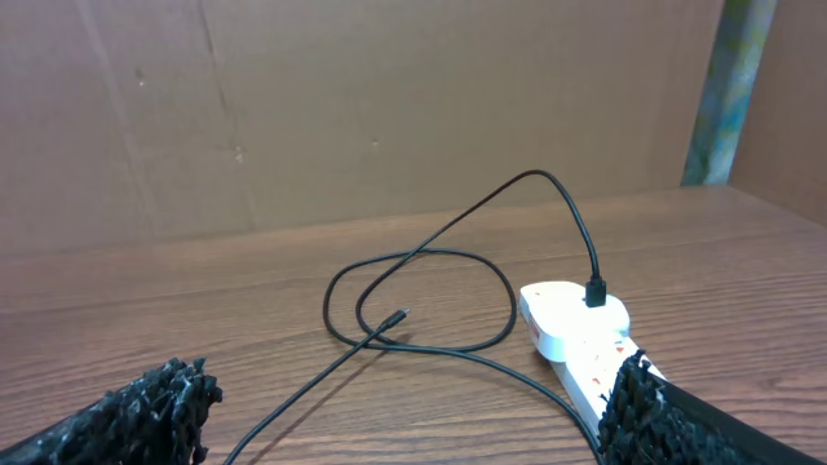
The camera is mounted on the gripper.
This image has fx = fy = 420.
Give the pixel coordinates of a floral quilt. I can't answer that: there isn't a floral quilt in the photo.
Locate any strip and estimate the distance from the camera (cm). (567, 328), 30 centimetres
